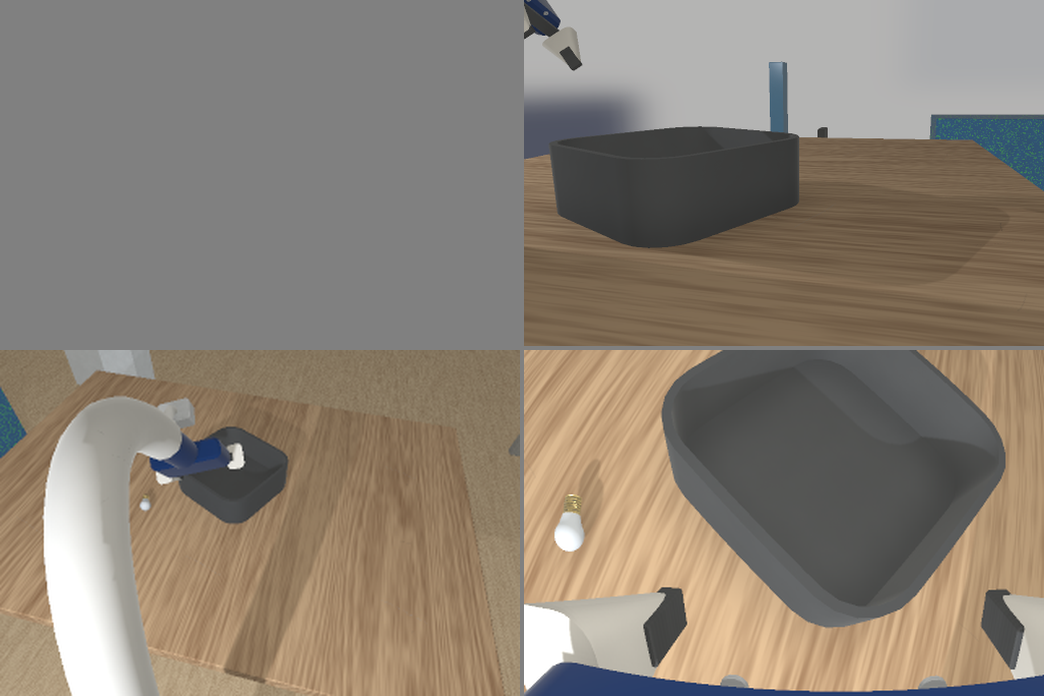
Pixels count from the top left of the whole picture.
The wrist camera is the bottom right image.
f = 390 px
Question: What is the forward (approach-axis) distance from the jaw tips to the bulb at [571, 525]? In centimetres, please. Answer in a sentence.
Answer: The gripper's remaining advance to be level with the bulb at [571, 525] is 11.2 cm.

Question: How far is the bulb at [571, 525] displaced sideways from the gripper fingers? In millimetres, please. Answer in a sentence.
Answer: The side-to-side move that centers the gripper on the bulb at [571, 525] is 181 mm to the left.

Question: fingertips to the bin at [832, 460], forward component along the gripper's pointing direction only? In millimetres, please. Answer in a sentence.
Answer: To be level with the bin at [832, 460], the gripper must still advance 216 mm.

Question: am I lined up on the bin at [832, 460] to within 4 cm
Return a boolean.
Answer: true

